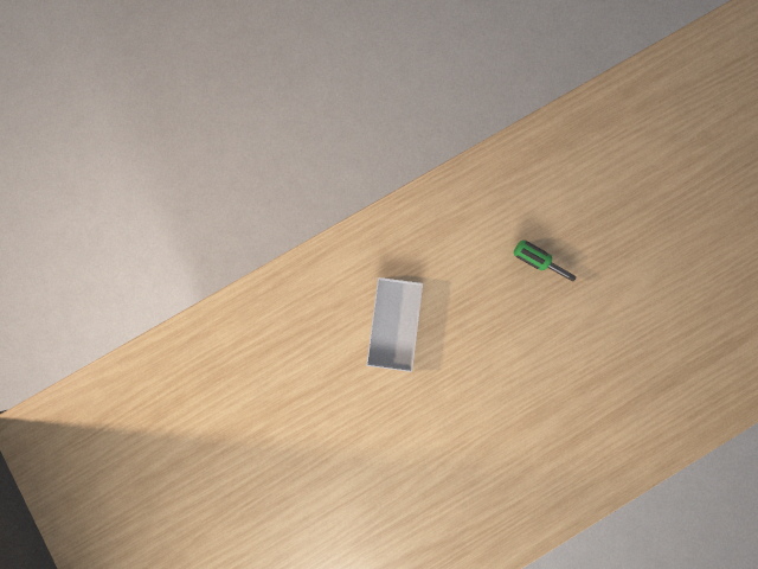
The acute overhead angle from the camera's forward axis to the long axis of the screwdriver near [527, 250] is 59°.
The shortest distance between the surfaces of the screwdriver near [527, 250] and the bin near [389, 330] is 14.3 cm.
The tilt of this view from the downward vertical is 5°.
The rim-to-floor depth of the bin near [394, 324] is 2.0 cm.
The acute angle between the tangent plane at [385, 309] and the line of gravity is 90°.
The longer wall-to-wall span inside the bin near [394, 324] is 12.5 cm.
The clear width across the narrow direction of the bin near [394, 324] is 6.3 cm.
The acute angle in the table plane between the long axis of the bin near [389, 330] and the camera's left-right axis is 82°.
